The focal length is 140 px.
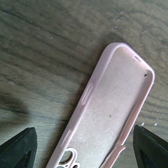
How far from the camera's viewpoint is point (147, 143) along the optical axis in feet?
0.24

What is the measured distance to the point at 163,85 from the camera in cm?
18.7

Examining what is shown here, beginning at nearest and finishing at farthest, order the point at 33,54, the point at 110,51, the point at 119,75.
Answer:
the point at 33,54 → the point at 110,51 → the point at 119,75

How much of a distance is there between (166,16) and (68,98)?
0.14 metres

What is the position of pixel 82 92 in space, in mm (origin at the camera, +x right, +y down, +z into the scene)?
(-1, 8, 124)

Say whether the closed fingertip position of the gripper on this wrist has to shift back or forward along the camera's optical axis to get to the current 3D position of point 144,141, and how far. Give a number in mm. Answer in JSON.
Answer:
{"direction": "back", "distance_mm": 19}

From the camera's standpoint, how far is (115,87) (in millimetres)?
143

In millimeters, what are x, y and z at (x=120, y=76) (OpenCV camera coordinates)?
(37, -8, 142)

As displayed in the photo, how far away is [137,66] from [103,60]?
0.169ft

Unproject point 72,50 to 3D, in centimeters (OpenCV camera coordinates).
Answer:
(-0.9, -2.7, 10.9)

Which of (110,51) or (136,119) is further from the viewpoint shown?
(136,119)

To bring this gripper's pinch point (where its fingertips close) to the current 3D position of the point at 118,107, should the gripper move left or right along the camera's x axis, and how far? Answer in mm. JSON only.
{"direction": "right", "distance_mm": 38}

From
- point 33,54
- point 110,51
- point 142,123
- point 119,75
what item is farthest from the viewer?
point 142,123

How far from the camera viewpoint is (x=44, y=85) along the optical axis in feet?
0.34

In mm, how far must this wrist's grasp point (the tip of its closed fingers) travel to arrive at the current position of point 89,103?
39

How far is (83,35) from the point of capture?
0.362 ft

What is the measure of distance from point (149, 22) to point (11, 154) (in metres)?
0.16

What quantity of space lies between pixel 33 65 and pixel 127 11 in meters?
0.10

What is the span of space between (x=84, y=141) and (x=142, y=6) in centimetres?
14.6

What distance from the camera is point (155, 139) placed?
71 millimetres

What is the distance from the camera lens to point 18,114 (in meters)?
0.10

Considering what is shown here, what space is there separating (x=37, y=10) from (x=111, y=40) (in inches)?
2.63

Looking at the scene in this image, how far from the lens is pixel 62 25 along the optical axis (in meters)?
0.10

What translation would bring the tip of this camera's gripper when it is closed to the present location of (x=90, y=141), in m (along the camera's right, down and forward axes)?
(0.007, 0.025, 0.050)

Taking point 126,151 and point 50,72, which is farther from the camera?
point 126,151

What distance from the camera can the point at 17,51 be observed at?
0.295 feet
